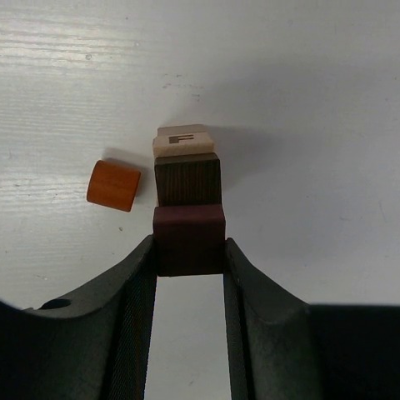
- end effector lateral offset to the tan lettered block near 183,140: left: 0.5 centimetres
- TCP approach distance the dark brown block near 187,177: 2.1 centimetres
- end effector tip to the maroon block near 189,238 distance: 1.4 centimetres
- fingertip approach offset of the tan lettered block near 183,140: 4.9 centimetres
